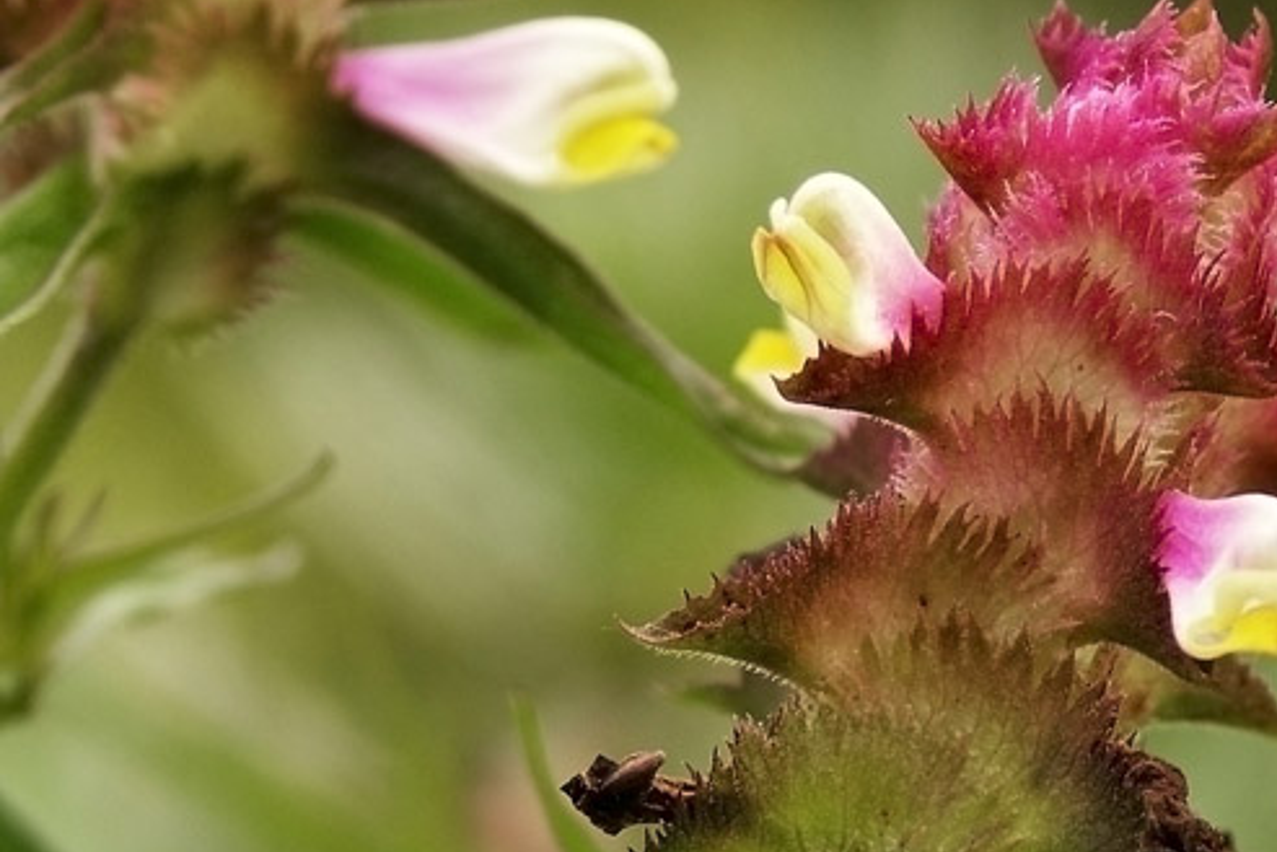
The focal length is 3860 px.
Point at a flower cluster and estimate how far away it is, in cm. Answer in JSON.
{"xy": [998, 630], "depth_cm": 12.6}
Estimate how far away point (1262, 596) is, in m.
0.12
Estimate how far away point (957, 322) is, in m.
0.13
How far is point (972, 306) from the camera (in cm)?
12.7
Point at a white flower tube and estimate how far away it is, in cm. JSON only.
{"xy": [524, 99], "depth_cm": 16.2}
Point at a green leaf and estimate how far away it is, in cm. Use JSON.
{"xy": [547, 291], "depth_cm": 16.2}
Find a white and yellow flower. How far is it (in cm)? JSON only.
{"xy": [1239, 578], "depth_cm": 11.9}
